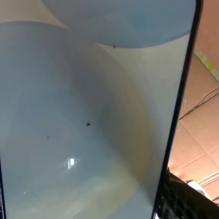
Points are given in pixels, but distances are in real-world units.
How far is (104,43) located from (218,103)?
3.122 feet

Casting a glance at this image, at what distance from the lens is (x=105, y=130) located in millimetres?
80

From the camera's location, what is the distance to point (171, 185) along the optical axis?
0.275 feet

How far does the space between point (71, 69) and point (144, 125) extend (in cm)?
3.5

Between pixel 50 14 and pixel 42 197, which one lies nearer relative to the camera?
pixel 50 14

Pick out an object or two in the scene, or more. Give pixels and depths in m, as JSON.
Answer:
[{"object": "pale blue screen", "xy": [82, 109], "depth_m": 0.077}]

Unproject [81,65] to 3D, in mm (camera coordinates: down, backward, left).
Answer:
(-16, -72, 10)

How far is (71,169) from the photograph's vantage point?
84 millimetres

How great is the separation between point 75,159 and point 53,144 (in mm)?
12

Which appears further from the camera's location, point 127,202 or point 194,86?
point 194,86

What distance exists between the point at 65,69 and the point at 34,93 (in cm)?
1.5

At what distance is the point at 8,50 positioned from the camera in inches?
2.62

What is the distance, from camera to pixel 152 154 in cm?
8.5

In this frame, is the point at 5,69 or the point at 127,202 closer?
the point at 5,69

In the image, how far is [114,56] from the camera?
73 millimetres

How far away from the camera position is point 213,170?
957 millimetres

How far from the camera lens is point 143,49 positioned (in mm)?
73

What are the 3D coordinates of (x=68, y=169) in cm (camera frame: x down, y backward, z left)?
(2.6, -8.4, 1.8)
